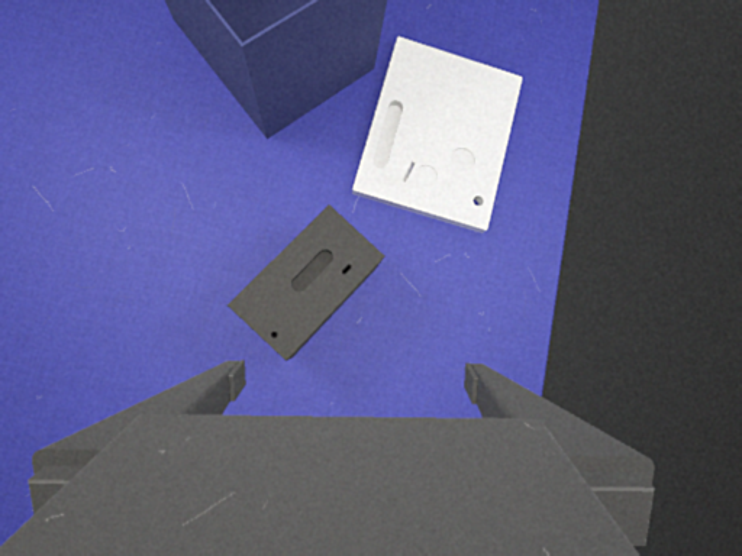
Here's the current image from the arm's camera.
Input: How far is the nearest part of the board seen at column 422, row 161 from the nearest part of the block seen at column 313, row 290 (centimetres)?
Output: Roughly 4.4 centimeters.
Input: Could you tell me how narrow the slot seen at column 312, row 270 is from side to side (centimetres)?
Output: Roughly 1.3 centimeters.
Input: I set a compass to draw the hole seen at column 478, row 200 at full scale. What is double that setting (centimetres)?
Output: Roughly 1.2 centimeters.
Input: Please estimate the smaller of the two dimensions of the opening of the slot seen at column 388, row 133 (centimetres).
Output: Roughly 1.6 centimeters.
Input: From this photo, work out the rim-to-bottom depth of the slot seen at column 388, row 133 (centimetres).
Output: Roughly 1.1 centimeters.
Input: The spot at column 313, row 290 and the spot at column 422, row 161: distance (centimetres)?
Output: Roughly 19.3 centimeters.
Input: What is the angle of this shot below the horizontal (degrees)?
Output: Roughly 79°.
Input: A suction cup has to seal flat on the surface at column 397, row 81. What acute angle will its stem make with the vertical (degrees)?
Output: Roughly 0°.
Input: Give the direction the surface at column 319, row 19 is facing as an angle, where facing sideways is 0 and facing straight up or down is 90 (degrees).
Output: Roughly 0°.
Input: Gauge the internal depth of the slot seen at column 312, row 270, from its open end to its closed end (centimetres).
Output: Roughly 0.8 centimeters.
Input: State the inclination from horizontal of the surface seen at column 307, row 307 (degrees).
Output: Roughly 0°.
